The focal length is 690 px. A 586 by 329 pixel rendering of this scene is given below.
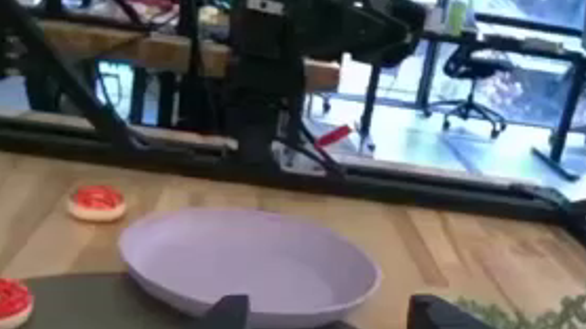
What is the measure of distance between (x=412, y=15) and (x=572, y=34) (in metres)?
4.363

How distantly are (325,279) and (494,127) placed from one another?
14.436 ft

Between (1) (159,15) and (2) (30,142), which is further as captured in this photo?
(1) (159,15)

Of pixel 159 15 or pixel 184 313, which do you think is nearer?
pixel 184 313

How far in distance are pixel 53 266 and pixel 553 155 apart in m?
4.568

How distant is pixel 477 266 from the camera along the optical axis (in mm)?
634

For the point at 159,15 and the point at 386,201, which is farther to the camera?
the point at 159,15

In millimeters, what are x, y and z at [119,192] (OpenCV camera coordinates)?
(-163, 27, 638)

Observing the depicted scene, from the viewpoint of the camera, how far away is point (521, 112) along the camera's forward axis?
4695 millimetres

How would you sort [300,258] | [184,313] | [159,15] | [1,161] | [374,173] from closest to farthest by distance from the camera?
[184,313]
[300,258]
[1,161]
[374,173]
[159,15]

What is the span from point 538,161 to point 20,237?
14.605 feet

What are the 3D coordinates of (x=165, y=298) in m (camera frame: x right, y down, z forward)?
(-0.085, 0.089, 0.450)

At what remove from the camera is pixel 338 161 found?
0.827 metres

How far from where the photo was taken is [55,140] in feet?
2.467

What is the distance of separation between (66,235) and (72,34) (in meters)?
1.291

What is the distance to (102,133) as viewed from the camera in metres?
0.745

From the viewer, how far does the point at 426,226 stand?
2.349ft

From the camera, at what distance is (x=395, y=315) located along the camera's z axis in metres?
0.514

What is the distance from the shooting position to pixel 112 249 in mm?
550

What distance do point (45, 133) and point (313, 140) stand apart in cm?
30.2

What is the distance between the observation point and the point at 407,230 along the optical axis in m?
0.700

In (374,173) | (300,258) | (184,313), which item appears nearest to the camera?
(184,313)

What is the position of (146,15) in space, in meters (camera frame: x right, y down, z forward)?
(-0.420, -0.422, 1.991)
